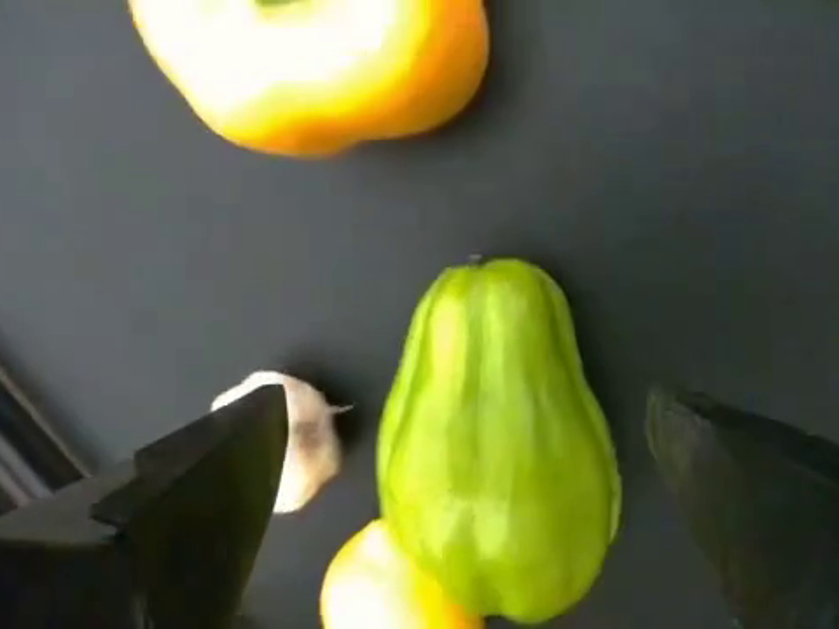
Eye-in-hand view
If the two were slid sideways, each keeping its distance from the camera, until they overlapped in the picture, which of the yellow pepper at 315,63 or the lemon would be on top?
the yellow pepper

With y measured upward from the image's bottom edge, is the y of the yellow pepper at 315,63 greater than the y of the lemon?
yes

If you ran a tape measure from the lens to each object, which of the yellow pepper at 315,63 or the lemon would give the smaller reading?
the yellow pepper

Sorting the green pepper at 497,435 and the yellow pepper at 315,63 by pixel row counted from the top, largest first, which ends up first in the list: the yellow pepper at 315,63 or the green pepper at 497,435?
the green pepper

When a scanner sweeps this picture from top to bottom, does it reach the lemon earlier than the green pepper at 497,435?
no

